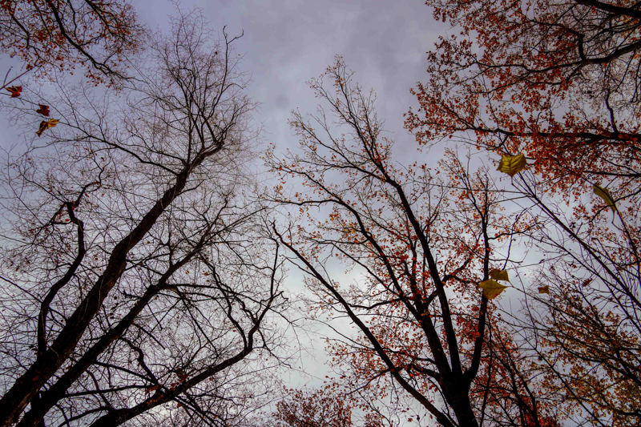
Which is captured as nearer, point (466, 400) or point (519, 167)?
point (519, 167)

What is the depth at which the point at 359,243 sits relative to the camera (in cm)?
688

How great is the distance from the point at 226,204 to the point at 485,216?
620 centimetres

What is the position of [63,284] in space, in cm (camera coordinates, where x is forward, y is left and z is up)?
(414, 394, -109)

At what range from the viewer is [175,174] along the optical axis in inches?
249

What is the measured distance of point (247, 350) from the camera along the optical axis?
18.0 ft

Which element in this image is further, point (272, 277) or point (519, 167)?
point (272, 277)

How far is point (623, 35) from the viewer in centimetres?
599

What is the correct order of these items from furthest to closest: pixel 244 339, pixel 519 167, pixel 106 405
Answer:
pixel 244 339, pixel 106 405, pixel 519 167

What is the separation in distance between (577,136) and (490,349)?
6.10m

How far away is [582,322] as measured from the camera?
11.3ft

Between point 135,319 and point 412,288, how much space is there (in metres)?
5.90

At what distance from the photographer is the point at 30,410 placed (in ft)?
12.6

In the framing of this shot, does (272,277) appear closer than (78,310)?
No

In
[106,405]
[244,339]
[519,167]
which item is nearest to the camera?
[519,167]

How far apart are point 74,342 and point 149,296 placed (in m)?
1.12

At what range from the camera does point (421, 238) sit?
6391 millimetres

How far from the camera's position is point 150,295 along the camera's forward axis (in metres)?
4.66

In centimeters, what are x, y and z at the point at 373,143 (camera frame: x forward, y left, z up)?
(834, -165, 218)

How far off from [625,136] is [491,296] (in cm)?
576

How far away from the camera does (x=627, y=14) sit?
4449 mm

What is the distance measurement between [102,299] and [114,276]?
0.47 m

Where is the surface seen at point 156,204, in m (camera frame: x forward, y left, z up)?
(5.73, 3.48, 0.19)
